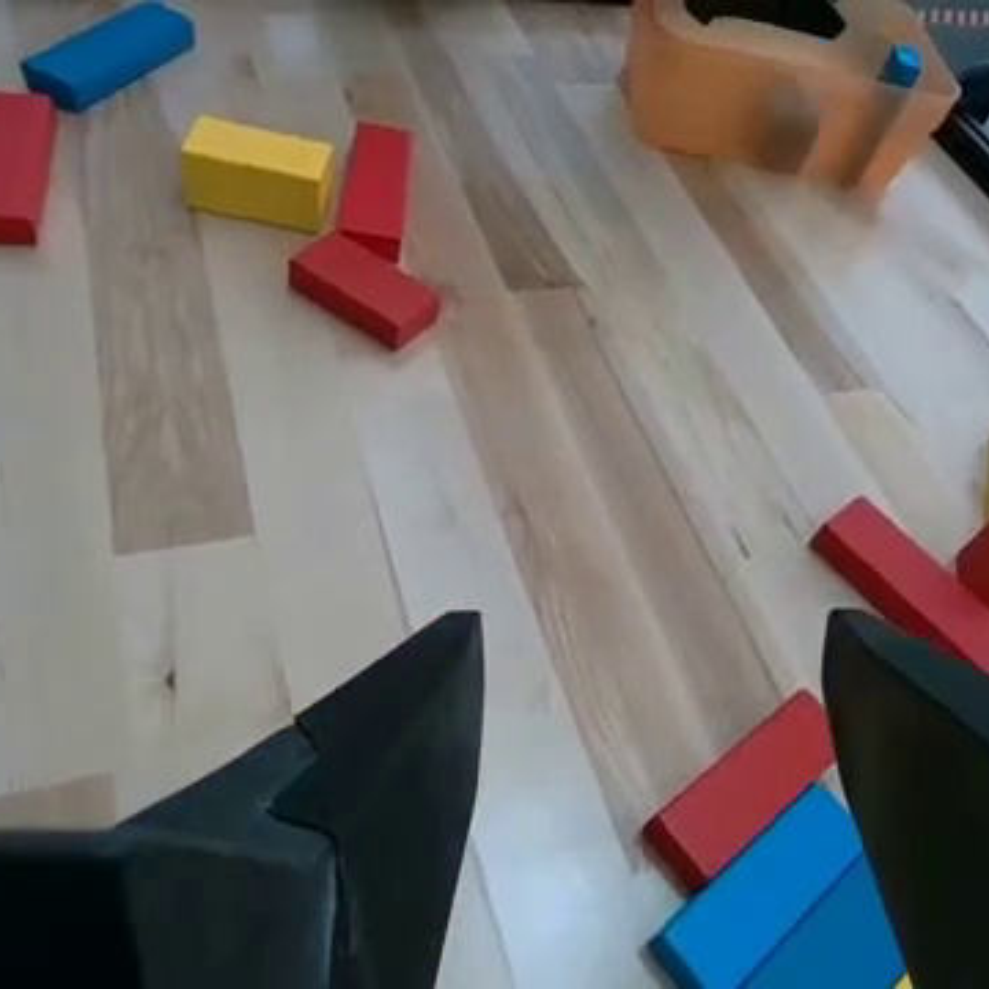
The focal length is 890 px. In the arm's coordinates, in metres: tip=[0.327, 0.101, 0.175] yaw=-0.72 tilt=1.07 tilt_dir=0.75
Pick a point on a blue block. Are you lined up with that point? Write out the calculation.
Blue block: at (740, 916)
Spot straight below the gripper: (485, 977)
Gap right in the picture ≈ 0.072 m
Gap up in the picture ≈ 0.017 m
Picture right, in the arm's axes = (cos(yaw), sin(yaw)) = (cos(-0.72), sin(-0.72)) = (0.752, -0.659)
Picture up, in the arm's axes = (-sin(yaw), cos(yaw)) = (0.659, 0.752)
Move = gap right × picture right + gap up × picture up = 0.072 × (0.752, -0.659) + 0.017 × (0.659, 0.752) = (0.065, -0.035) m
New position = tip + move = (0.327, 0.101) + (0.065, -0.035) = (0.392, 0.066) m
Distance to move = √(0.065² + (-0.035)²) = 0.074 m
Lined up (within 0.02 m)? 0.074 ≥ 0.02, so no
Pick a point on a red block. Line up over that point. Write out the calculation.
Red block: at (729, 806)
Spot straight below the gripper: (485, 977)
Gap right in the picture ≈ 0.072 m
Gap up in the picture ≈ 0.048 m
Picture right, in the arm's axes = (cos(yaw), sin(yaw)) = (cos(-0.72), sin(-0.72)) = (0.752, -0.659)
Picture up, in the arm's axes = (-sin(yaw), cos(yaw)) = (0.659, 0.752)
Move = gap right × picture right + gap up × picture up = 0.072 × (0.752, -0.659) + 0.048 × (0.659, 0.752) = (0.086, -0.011) m
New position = tip + move = (0.327, 0.101) + (0.086, -0.011) = (0.413, 0.090) m
Distance to move = √(0.086² + (-0.011)²) = 0.087 m
Already lined up (within 0.02 m)? 0.087 ≥ 0.02, so no
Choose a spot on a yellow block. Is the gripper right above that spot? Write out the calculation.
Yellow block: at (254, 168)
Spot straight below the gripper: (485, 977)
Gap right in the picture ≈ -0.126 m
Gap up in the picture ≈ 0.306 m
Picture right, in the arm's axes = (cos(yaw), sin(yaw)) = (cos(-0.72), sin(-0.72)) = (0.752, -0.659)
Picture up, in the arm's axes = (-sin(yaw), cos(yaw)) = (0.659, 0.752)
Move = gap right × picture right + gap up × picture up = -0.126 × (0.752, -0.659) + 0.306 × (0.659, 0.752) = (0.107, 0.313) m
New position = tip + move = (0.327, 0.101) + (0.107, 0.313) = (0.434, 0.414) m
Distance to move = √(0.107² + 0.313²) = 0.331 m
Lined up (within 0.02 m)? 0.331 ≥ 0.02, so no
